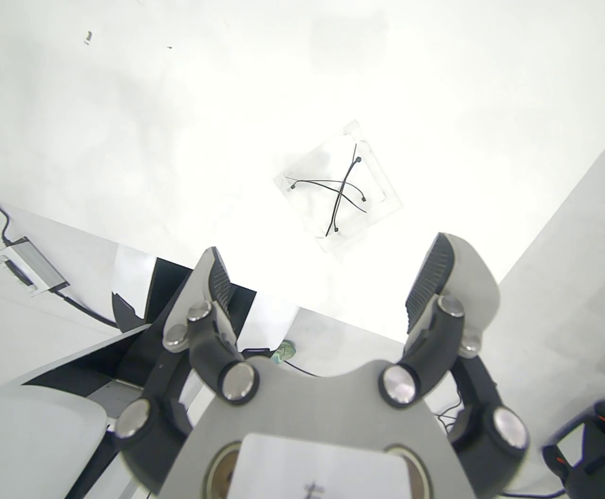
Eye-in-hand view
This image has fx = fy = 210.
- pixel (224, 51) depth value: 205 millimeters
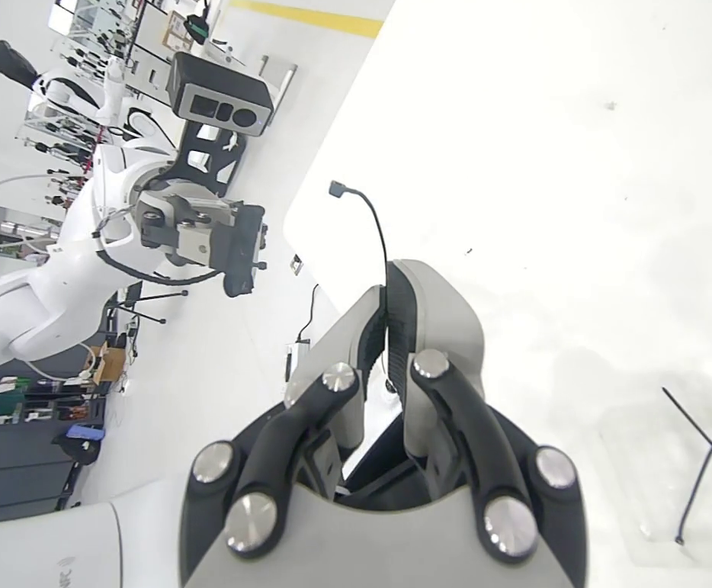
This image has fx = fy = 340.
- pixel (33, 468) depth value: 4055 millimeters
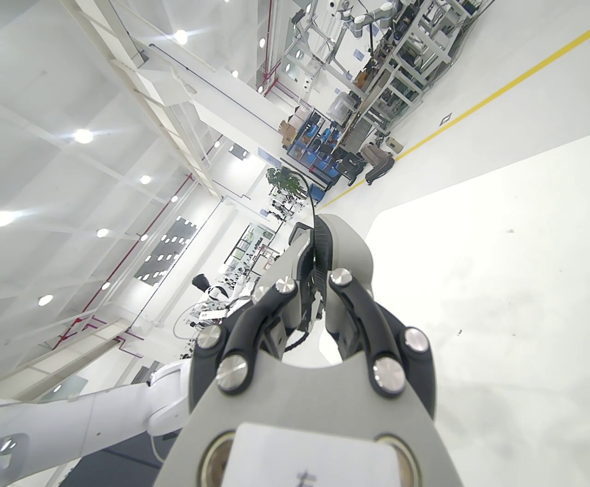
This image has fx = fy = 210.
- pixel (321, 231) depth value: 114 millimeters
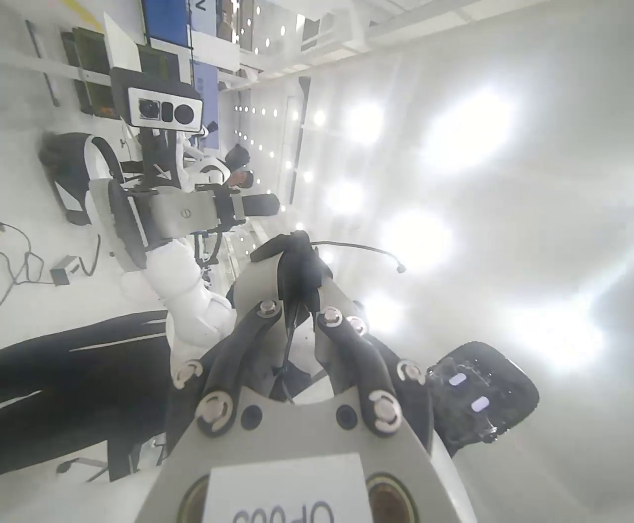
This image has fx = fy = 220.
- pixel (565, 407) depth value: 2772 millimeters
